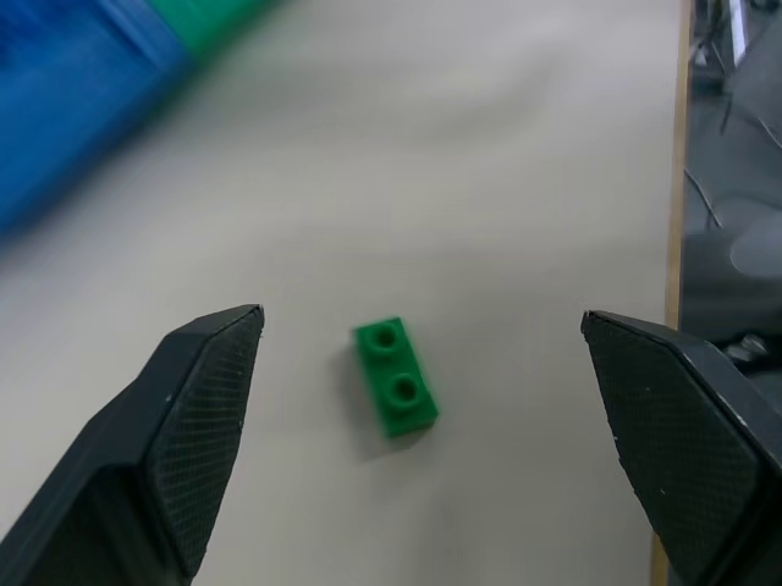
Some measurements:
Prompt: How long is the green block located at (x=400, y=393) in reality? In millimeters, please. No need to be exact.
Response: 32

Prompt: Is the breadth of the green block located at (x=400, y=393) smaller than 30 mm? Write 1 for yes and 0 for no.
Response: 1

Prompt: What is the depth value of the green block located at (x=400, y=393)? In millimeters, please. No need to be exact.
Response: 136

